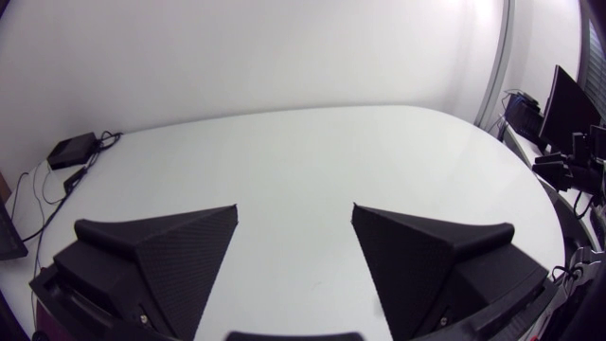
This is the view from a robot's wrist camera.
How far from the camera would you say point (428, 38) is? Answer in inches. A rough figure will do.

approx. 26 in

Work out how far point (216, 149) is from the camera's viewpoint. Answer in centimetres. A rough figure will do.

approx. 53 cm

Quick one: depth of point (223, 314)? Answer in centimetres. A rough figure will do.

approx. 23 cm

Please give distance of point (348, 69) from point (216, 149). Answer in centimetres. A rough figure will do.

approx. 50 cm

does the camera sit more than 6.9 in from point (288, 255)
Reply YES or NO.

YES

